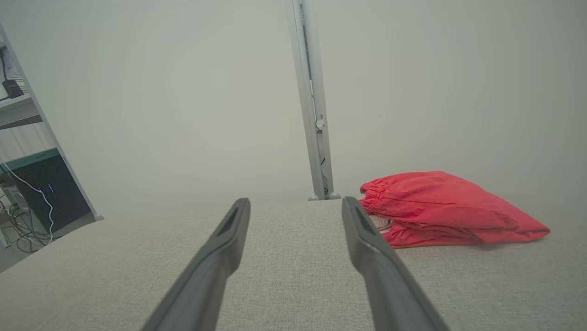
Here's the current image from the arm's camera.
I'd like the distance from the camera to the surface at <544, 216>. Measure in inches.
Approx. 12 in.
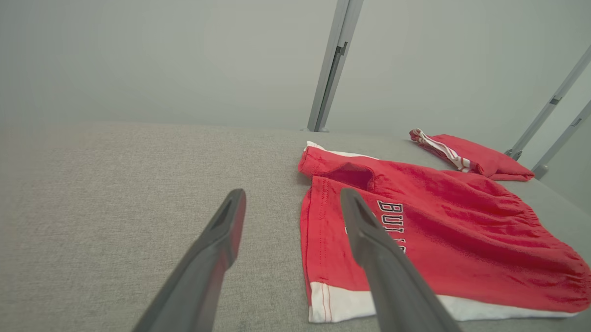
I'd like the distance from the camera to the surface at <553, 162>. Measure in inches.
Approx. 37 in.
